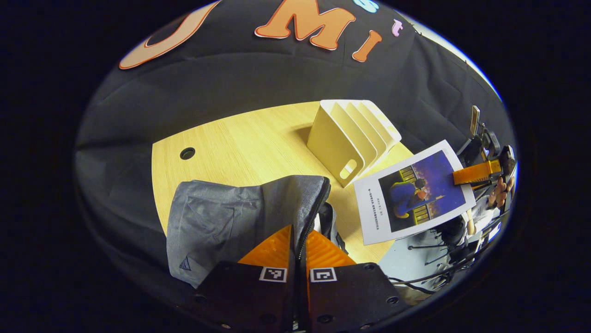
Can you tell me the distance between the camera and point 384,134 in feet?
1.62

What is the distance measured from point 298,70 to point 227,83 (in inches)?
11.74

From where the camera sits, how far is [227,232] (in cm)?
26.8

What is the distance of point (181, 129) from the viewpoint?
0.43 metres

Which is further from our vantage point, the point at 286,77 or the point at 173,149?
the point at 286,77

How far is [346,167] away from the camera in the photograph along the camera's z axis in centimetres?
44.6

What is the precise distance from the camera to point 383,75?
2.526ft

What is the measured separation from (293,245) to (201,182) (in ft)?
1.03

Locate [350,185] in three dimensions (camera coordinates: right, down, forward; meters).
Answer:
(0.188, 0.060, 0.470)

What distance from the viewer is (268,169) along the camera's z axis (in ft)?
1.43

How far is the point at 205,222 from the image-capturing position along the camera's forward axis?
26.2cm

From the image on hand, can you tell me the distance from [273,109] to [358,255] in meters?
0.74

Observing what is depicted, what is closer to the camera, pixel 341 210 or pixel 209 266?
pixel 209 266

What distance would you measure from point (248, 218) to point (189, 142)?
1.237 feet

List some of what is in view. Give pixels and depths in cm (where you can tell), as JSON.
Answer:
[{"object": "worktop", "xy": [240, 138], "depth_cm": 48.8}, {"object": "empty bookshelf", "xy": [350, 134]}]

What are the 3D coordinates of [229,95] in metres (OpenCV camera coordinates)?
(-0.240, -0.311, 0.442)

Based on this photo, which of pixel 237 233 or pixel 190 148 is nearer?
pixel 237 233

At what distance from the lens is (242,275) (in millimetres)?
56
